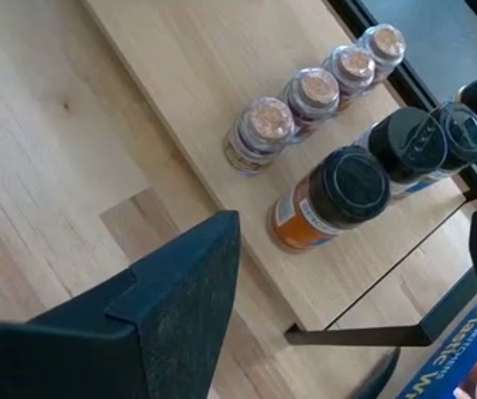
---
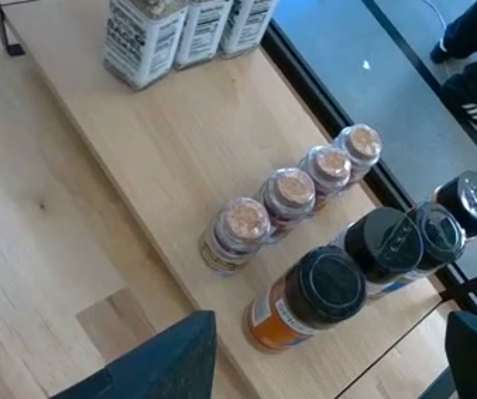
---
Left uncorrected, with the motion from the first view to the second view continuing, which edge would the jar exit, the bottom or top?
Bottom

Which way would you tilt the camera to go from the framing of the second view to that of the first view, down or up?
Down

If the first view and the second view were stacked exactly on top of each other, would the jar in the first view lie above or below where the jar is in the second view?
Above

